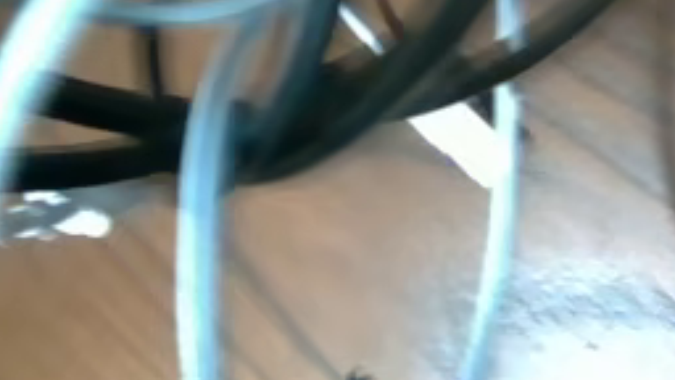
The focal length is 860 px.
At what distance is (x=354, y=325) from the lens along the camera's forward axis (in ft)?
0.699

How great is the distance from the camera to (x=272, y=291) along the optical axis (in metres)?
0.228

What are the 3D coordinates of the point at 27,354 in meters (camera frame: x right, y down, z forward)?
(-0.112, 0.060, 0.300)

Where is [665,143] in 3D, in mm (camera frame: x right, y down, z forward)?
(61, -9, 169)

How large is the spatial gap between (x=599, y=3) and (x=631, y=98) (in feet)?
0.064

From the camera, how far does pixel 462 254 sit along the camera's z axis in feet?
0.639

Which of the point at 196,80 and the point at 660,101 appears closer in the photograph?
the point at 660,101

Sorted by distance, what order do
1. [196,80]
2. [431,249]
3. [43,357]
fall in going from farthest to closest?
[43,357] → [196,80] → [431,249]

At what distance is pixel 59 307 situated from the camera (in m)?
0.286

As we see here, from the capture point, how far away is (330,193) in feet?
0.705

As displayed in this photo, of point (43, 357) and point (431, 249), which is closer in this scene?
point (431, 249)

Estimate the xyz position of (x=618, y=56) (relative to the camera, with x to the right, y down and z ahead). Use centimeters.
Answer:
(5.3, -2.6, 17.3)

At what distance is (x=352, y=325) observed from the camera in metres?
0.214

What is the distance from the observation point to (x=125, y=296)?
26.5 centimetres

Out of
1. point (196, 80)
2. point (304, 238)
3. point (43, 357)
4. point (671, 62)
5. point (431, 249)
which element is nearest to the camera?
point (671, 62)

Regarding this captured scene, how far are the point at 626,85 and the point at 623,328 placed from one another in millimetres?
47

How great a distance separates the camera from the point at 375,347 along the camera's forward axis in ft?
0.688

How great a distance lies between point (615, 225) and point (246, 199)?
0.317ft

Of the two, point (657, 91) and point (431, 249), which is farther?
point (431, 249)

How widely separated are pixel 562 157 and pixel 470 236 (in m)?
0.027

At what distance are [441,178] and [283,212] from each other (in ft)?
0.155

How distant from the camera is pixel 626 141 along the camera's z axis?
0.173 m

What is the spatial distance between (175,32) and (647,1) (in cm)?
13.0
